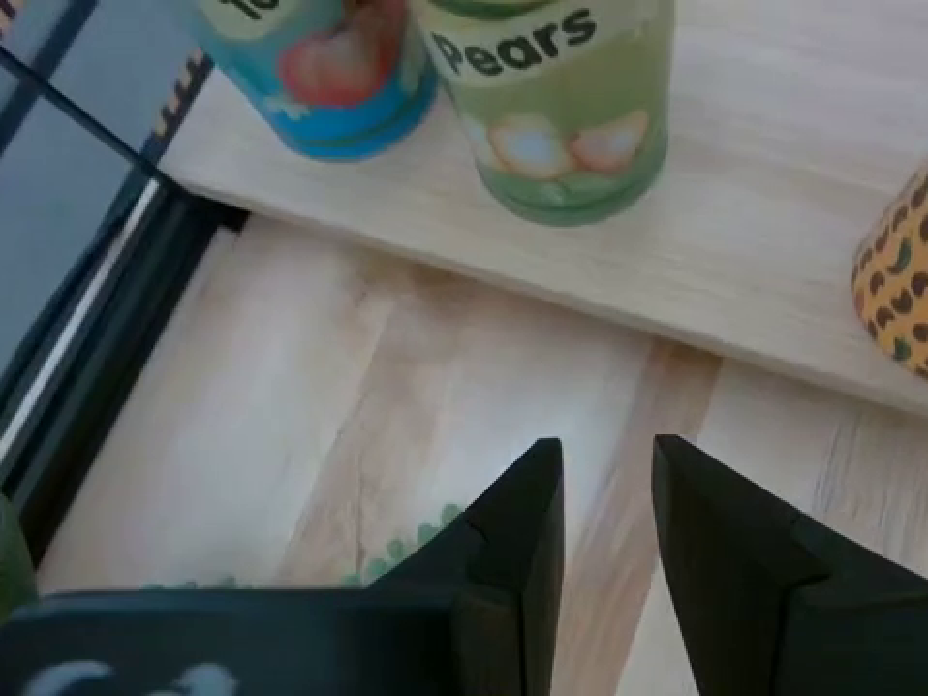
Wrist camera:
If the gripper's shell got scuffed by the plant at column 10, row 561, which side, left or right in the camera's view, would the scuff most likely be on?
Left.

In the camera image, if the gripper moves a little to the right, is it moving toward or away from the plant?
Away from.

